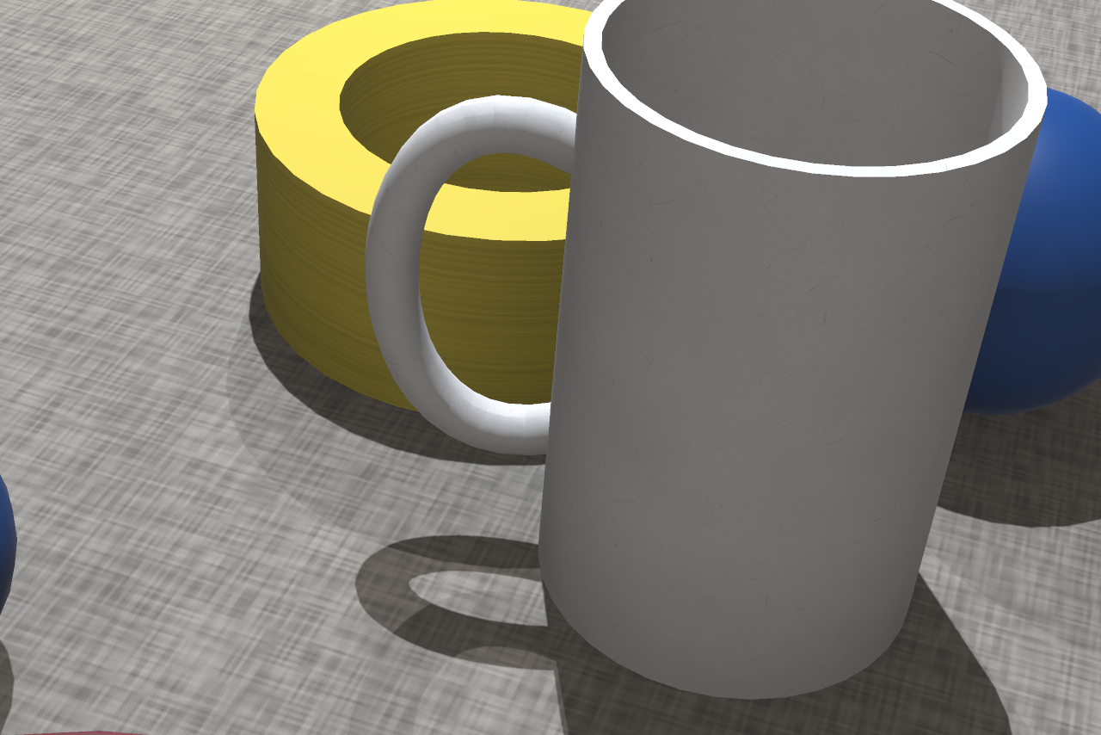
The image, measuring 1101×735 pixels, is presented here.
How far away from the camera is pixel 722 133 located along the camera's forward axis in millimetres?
331

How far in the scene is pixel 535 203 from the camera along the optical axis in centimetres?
36.5

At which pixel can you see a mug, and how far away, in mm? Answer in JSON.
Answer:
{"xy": [741, 318], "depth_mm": 271}

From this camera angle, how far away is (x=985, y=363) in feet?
1.176

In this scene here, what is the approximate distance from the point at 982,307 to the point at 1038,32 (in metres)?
0.306

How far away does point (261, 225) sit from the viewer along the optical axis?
40.0 centimetres

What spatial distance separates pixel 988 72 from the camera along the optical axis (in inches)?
11.73

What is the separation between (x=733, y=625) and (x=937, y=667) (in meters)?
0.048

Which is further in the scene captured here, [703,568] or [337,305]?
[337,305]

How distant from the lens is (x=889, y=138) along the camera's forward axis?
32.3 centimetres

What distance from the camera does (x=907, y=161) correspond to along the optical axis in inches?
12.71

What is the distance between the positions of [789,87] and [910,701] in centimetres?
11.8

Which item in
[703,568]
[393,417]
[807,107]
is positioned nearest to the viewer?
[703,568]

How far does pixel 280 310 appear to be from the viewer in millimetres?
397

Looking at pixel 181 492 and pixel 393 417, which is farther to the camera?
pixel 393 417

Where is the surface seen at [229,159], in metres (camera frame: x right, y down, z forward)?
(-0.087, -0.056, 0.463)

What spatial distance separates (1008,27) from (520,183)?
0.664 ft

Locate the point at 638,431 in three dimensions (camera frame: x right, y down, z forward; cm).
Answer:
(1.5, 1.1, 29.4)
